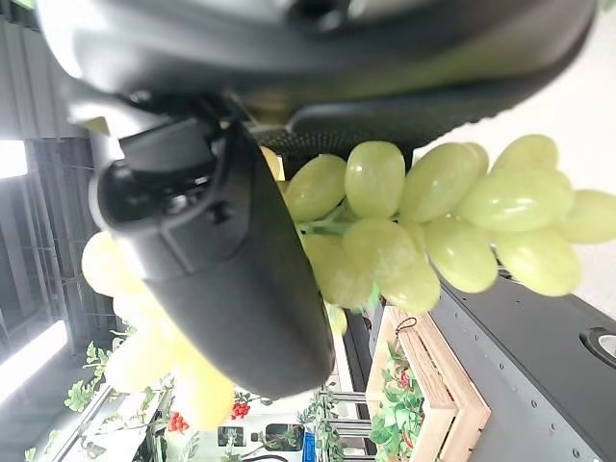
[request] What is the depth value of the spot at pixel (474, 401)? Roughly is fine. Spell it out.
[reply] Sixty centimetres.
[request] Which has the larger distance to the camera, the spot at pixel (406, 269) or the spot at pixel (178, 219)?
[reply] The spot at pixel (406, 269).
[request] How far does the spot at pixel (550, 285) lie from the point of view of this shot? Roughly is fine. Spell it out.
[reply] Nine centimetres.
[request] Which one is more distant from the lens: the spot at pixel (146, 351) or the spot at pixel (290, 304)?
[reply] The spot at pixel (146, 351).
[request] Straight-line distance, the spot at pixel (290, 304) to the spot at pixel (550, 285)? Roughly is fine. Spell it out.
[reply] Nine centimetres.
